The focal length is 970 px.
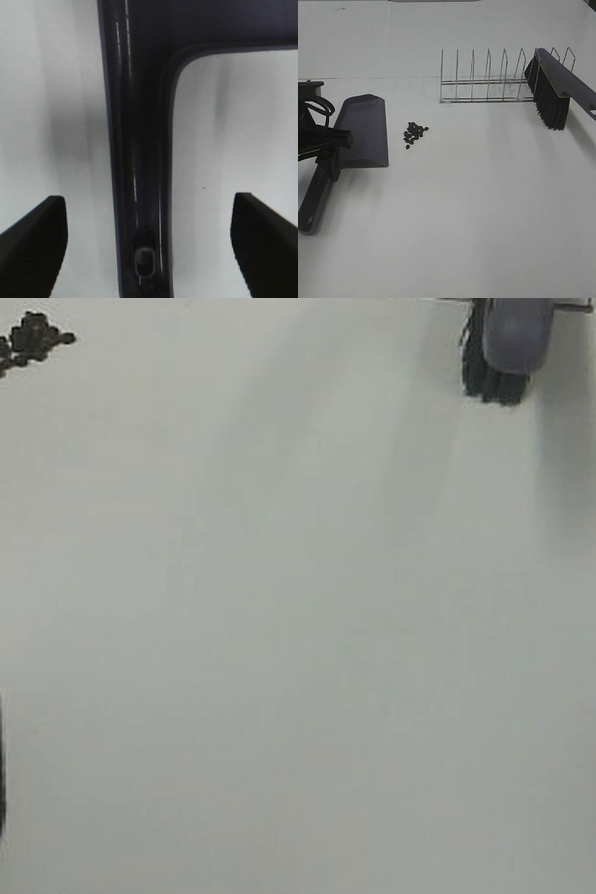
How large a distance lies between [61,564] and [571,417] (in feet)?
0.960

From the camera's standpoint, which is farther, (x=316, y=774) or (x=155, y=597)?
(x=155, y=597)

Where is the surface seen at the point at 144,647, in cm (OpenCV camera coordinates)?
(-7.0, 2.3, 44.9)

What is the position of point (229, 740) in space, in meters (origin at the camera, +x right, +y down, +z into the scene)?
(-0.029, 0.060, 0.416)

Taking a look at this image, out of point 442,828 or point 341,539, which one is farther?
point 341,539

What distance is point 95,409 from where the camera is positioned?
1.829 ft

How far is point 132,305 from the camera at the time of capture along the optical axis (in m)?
0.627

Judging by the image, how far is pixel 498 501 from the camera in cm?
50.1

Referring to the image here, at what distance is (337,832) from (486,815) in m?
0.059

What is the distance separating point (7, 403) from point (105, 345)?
76 mm

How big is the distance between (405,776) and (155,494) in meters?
0.205

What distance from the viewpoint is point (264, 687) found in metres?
0.433

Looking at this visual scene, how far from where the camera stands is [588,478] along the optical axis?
1.675 feet

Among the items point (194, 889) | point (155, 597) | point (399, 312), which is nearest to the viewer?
point (194, 889)

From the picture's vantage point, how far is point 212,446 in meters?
0.536

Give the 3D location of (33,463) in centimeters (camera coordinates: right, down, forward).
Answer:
(-14.5, -7.3, 53.0)

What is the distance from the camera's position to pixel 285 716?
0.423 metres

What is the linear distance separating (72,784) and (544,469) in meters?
0.288

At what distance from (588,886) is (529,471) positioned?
225 mm

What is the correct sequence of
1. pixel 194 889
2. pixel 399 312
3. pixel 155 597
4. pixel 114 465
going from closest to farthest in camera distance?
pixel 194 889 < pixel 155 597 < pixel 114 465 < pixel 399 312

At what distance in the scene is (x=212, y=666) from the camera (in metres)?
0.441

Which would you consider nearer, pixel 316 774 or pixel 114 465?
pixel 316 774

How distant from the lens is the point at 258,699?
0.429 m
